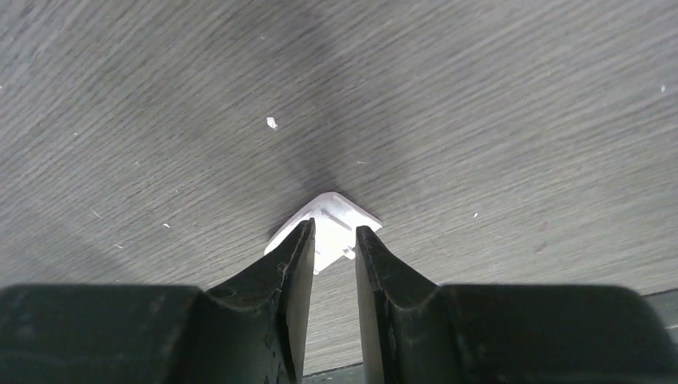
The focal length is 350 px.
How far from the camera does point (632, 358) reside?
3.0cm

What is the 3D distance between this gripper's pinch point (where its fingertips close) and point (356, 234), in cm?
1.0

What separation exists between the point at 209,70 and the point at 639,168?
0.551 feet

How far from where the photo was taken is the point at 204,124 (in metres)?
0.13

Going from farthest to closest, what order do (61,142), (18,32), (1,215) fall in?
(1,215), (61,142), (18,32)

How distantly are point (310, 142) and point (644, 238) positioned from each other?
0.16 metres

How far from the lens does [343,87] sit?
11.9 cm

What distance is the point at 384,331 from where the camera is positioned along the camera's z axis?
62 mm

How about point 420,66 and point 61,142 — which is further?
point 61,142

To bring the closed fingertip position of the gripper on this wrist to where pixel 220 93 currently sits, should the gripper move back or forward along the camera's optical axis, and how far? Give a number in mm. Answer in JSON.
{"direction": "back", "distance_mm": 28}

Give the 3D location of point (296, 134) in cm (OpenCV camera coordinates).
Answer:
(-1.7, -2.2, 13.1)

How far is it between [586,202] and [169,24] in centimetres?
17.5

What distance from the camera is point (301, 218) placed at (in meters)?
0.15

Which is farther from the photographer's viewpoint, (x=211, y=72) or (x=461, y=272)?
(x=461, y=272)

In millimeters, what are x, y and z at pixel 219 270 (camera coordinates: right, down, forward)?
(-66, 42, 188)

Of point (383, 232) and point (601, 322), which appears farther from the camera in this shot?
point (383, 232)

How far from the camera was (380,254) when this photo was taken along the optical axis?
0.350 feet

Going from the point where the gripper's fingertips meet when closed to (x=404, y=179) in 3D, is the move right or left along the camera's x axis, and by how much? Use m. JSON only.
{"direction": "right", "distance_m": 0.030}

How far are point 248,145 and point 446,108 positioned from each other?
0.248 feet

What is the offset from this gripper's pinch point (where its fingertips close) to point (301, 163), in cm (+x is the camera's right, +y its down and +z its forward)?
(-1.3, -2.9, -0.9)

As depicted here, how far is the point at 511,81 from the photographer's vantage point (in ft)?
0.38

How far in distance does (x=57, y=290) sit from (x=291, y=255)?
7.2cm

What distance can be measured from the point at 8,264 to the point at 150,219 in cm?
10.2

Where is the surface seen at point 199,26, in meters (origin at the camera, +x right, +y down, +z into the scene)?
(-0.044, -0.052, 0.107)

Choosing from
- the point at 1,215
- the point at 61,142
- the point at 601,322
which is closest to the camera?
the point at 601,322

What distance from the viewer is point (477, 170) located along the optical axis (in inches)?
5.50

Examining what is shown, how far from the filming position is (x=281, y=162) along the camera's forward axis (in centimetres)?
14.0
